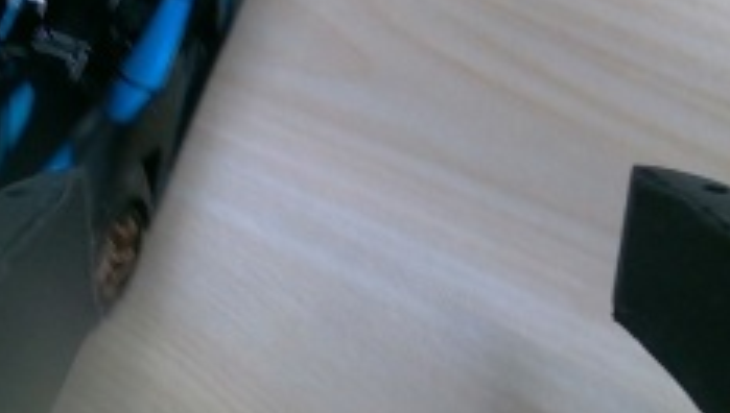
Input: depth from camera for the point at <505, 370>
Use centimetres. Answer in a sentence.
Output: The z-distance from the camera to the point at <505, 370> is 14.4cm.
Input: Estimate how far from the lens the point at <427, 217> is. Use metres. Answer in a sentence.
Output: From where the picture was taken, the point at <427, 217> is about 0.155m away.
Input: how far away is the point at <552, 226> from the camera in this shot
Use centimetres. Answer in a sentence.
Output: The camera sees the point at <552, 226> at a depth of 15.5cm.
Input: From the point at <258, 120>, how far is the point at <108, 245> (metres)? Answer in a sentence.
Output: The actual distance between the point at <258, 120> and the point at <108, 245> is close to 0.049m.
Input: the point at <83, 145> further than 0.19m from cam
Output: No
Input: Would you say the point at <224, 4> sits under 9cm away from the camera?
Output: No
